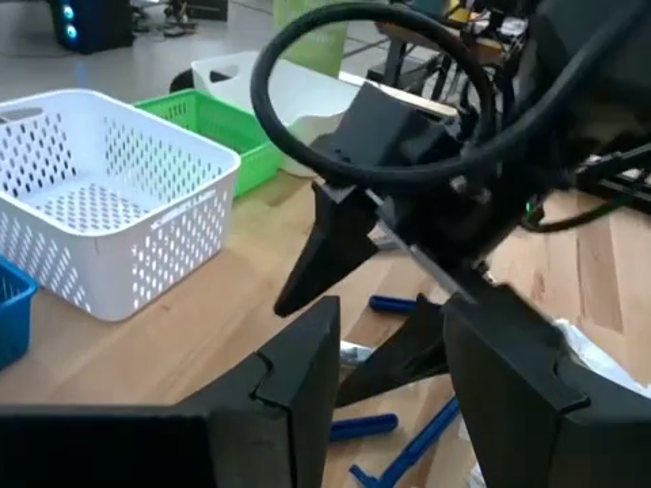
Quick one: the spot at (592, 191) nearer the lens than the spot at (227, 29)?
yes
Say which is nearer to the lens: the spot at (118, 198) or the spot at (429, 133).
the spot at (429, 133)
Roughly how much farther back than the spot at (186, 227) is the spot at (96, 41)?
~112.2 in
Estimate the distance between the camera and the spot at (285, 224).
~17.4 in
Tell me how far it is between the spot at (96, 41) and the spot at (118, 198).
~132.9 in
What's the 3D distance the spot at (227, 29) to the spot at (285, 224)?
~168.5 in
